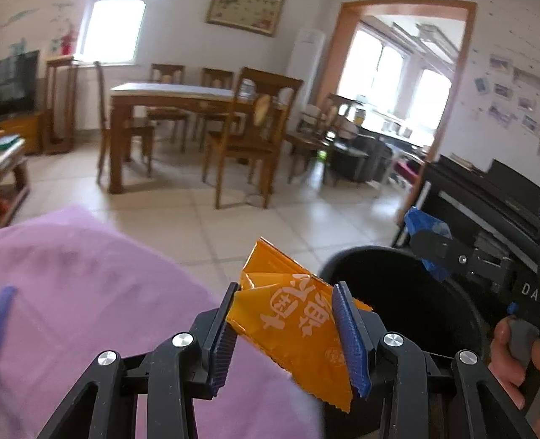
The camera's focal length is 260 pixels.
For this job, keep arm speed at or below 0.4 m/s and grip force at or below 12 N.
What's the distance to the orange snack wrapper at 295,326 from the camera position? Answer: 10.0 centimeters
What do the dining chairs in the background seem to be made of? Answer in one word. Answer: Wood
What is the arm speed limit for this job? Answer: The arm speed limit is 0.4 m/s.
Say which is nearer to the lens: point 222,249 or point 387,16. Answer: Point 222,249
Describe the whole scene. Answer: A gripper holds a crumpled orange wrapper near a black bin, beside a pale pinkish-purple surface. Another gripper reaches in from the right, with part of a person's hand visible. Behind them is a bright room with a tiled floor, a dining table, chairs and windows.
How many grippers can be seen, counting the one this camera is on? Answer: Two grippers
In terms of distance from the camera, by what margin does point 325,123 exceed the spot at 493,199? Answer: 152.5 centimeters
Is the purple cloth at 114,284 farther from the camera than the black bin at 409,296, or is it the other way around? Answer: The black bin
